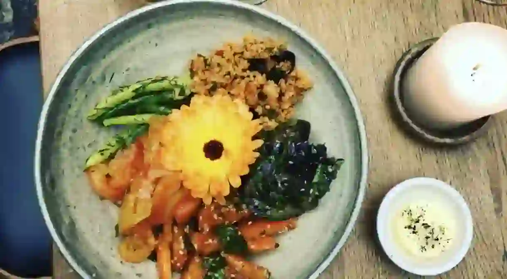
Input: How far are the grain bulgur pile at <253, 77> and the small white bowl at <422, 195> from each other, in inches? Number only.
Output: 6.5
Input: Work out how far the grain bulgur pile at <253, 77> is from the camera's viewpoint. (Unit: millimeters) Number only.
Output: 656
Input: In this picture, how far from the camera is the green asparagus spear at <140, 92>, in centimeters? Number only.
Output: 66.4
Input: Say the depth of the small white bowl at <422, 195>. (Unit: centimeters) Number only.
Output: 68.7
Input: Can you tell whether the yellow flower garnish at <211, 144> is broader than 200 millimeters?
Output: No
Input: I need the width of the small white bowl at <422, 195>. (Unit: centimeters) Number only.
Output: 7.7
